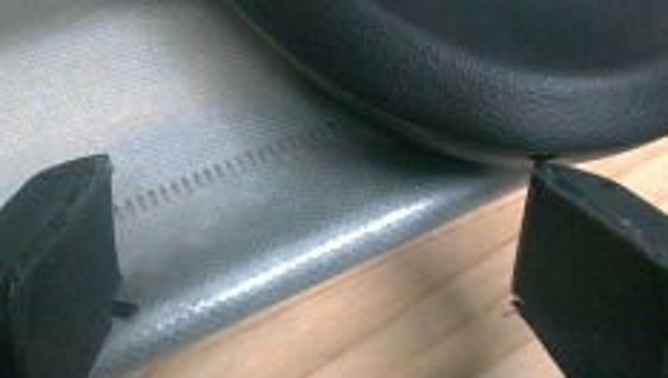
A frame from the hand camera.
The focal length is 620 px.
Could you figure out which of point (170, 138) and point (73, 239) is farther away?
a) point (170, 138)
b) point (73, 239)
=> a) point (170, 138)
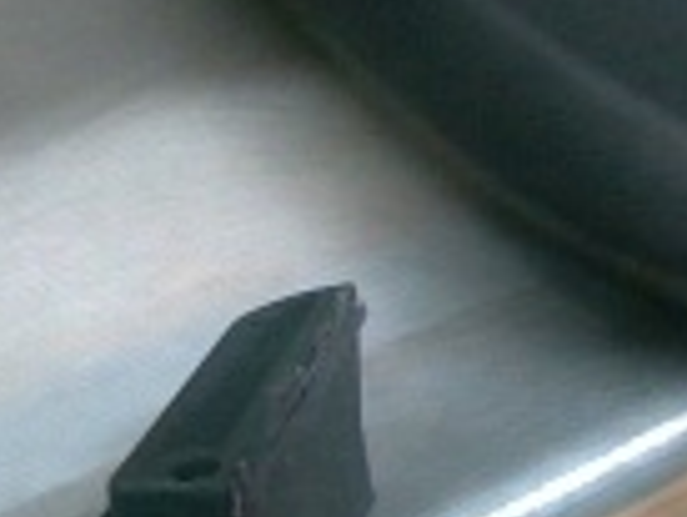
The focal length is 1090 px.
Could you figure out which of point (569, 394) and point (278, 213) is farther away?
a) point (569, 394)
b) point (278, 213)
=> b) point (278, 213)
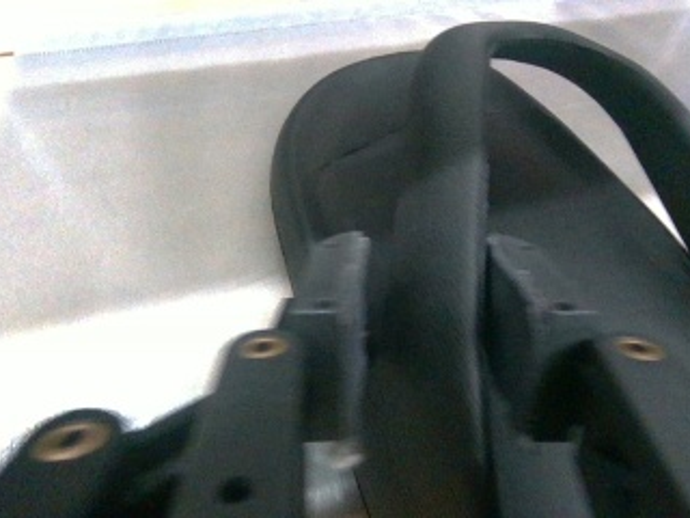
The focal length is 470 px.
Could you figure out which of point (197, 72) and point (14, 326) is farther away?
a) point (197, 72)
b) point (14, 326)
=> a) point (197, 72)
